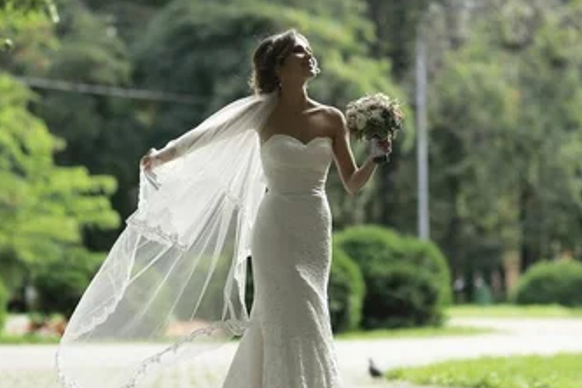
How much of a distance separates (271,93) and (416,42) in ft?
125

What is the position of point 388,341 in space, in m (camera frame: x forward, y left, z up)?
(28.78, -1.62, -2.44)

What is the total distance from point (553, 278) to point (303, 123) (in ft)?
128

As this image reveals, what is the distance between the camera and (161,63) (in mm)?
49876

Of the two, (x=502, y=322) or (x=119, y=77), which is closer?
(x=502, y=322)

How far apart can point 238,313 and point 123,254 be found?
0.87m

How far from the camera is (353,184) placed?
1028 centimetres

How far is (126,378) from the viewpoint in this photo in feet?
34.5

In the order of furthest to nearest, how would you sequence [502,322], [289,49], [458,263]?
[458,263] > [502,322] > [289,49]

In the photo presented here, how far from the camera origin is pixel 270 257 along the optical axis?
1025cm

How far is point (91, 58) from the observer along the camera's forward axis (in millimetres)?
50645

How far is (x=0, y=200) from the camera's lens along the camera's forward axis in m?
41.8

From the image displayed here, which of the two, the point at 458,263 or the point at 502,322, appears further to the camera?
the point at 458,263

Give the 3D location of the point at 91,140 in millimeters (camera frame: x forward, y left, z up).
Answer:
(52869, 6054, 1620)

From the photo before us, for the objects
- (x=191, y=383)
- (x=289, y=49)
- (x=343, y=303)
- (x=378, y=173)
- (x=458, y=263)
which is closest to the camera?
(x=289, y=49)

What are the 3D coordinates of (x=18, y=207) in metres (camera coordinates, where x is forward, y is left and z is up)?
(41.93, 6.57, -0.32)

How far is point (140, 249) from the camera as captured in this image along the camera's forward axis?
10801mm

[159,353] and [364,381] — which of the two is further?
[364,381]

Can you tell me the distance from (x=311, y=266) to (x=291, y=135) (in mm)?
791

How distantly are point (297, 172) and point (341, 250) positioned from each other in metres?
21.9

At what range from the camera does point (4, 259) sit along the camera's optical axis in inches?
1656

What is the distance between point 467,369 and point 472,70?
101 feet

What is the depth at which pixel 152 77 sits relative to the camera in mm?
50625
